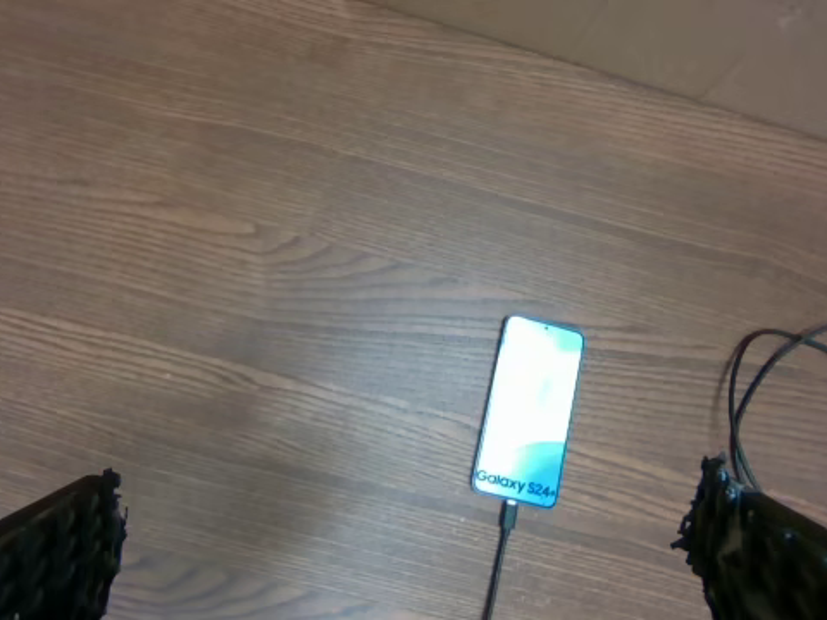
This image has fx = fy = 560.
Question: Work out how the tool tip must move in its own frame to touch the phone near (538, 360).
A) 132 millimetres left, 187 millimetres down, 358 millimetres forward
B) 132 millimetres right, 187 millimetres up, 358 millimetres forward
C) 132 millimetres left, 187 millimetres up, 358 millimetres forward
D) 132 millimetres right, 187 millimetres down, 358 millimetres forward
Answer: D)

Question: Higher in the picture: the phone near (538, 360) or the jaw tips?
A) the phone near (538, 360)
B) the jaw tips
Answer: A)

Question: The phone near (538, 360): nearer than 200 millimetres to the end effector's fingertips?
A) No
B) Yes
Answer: A)

